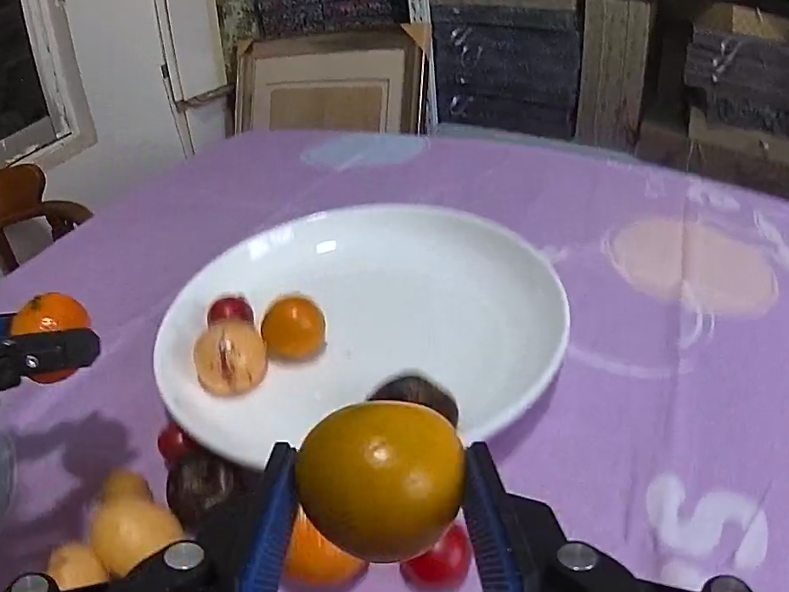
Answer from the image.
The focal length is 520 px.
Which direction, left or right as seen by the camera, moves the red tomato at x=436, y=569 horizontally farther from the yellow-orange tomato at x=294, y=324? -> Right.
Which object has less sideways clearance from the picture's left border, the yellow-orange tomato at x=294, y=324 or the red tomato at x=436, y=569? -> The yellow-orange tomato.
Stretching a string straight from the camera to each, which of the yellow-orange tomato at x=294, y=324 or the red tomato at x=436, y=569 needs more string? -> The yellow-orange tomato.
